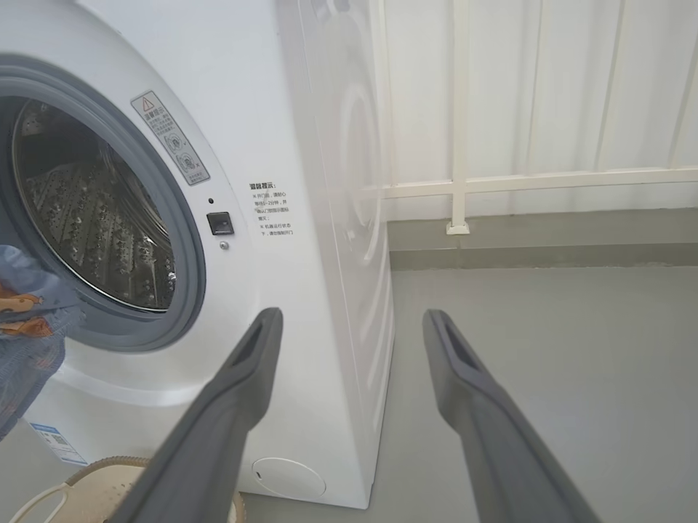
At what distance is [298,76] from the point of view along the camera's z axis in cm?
27.5

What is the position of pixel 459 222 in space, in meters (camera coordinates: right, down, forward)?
(0.370, -0.130, 1.222)

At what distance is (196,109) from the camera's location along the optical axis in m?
0.28

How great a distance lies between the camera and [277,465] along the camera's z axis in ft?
1.55

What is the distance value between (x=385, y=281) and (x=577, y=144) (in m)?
0.79

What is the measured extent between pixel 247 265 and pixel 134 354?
24.3 cm

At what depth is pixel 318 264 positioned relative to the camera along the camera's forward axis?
317 millimetres

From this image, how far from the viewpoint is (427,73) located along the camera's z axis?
1.07m

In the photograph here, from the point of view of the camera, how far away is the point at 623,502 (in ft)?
1.52

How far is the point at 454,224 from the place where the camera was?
122.1 cm

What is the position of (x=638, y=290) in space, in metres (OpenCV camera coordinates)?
(0.746, 0.074, 0.906)

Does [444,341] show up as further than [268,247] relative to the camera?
No

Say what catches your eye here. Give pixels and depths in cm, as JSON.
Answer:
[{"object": "blue label", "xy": [53, 439], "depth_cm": 58.0}]

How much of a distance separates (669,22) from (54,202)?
1.40m

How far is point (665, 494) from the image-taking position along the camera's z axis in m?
0.46

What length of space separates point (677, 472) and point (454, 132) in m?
0.95

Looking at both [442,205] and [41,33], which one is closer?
[41,33]

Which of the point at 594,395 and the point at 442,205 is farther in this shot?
the point at 442,205
